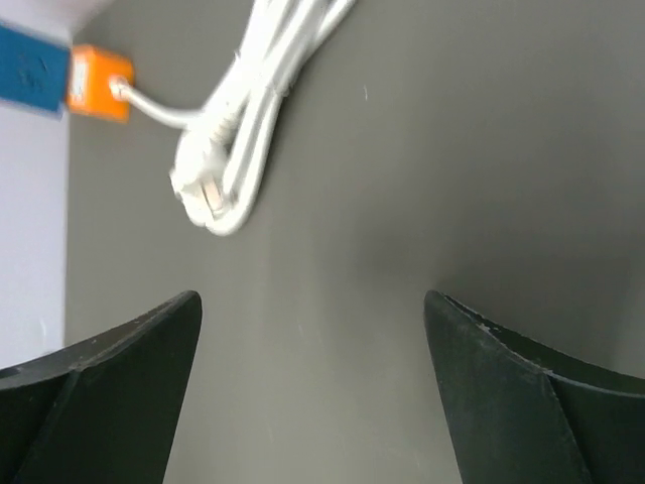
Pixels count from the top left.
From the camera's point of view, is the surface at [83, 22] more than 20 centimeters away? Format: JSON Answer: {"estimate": true}
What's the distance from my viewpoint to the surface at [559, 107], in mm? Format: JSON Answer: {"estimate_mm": 122}
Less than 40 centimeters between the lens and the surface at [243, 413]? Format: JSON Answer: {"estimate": true}
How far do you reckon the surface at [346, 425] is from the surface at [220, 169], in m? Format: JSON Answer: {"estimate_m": 0.14}
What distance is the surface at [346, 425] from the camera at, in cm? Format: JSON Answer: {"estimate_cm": 18}
